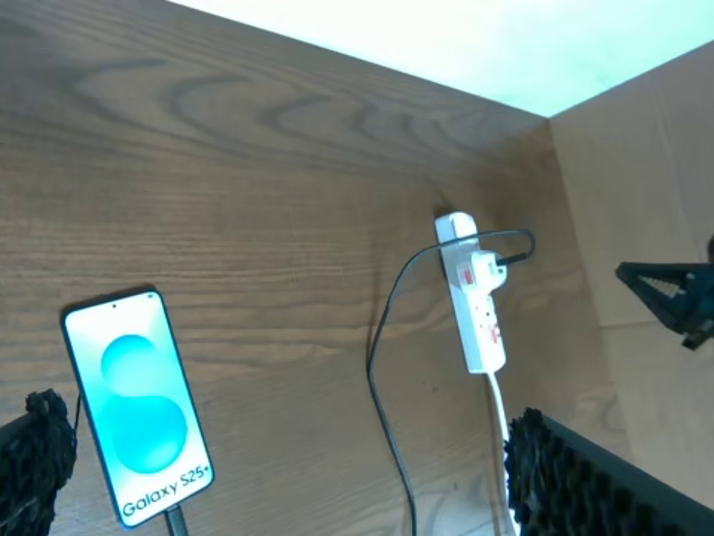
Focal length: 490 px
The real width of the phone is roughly 2.9 in.
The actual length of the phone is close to 6.2 in.
